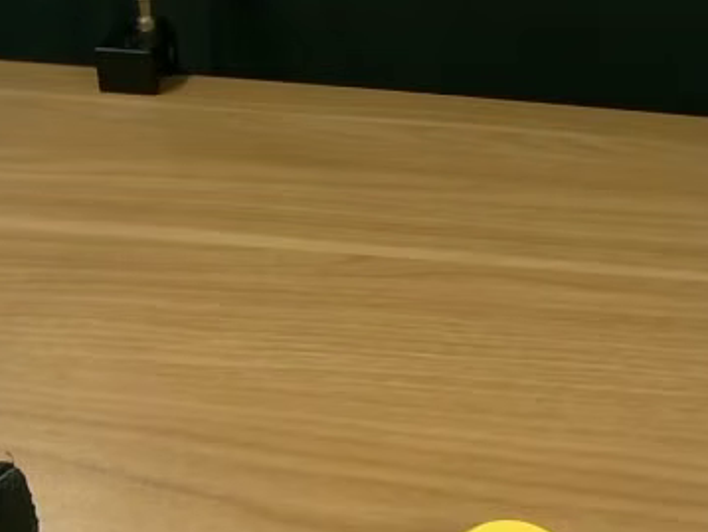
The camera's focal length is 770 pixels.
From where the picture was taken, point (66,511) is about 28 cm away.
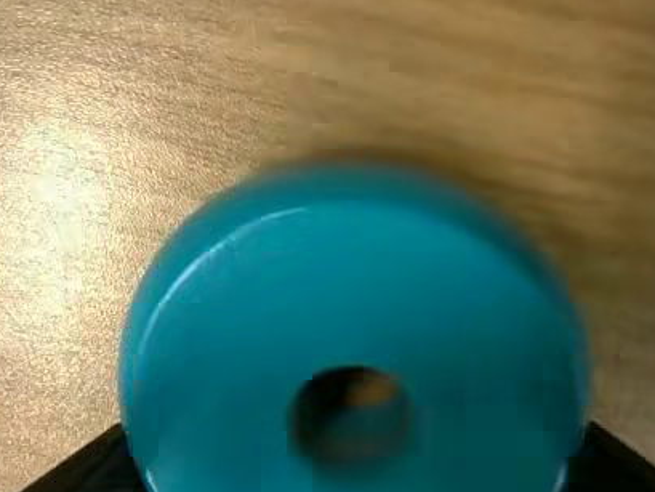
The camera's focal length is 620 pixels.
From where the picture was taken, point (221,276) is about 7 cm away.
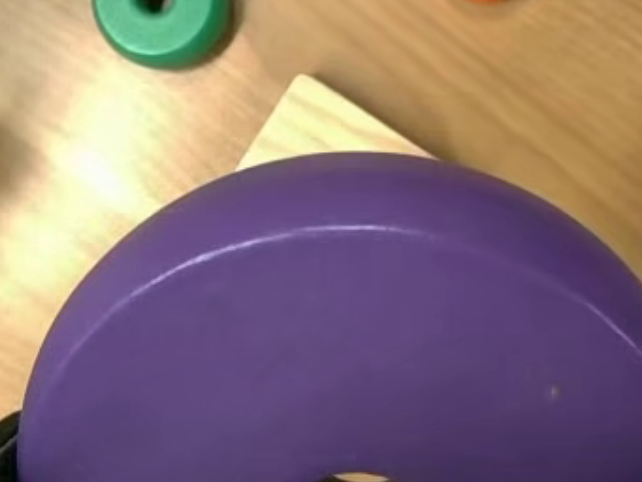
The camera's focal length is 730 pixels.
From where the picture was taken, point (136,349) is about 7 cm away.
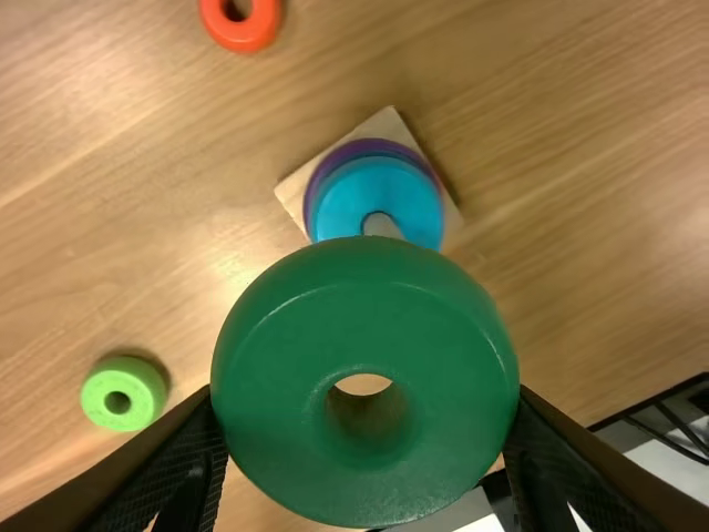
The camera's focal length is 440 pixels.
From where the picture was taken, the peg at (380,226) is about 18 cm away.
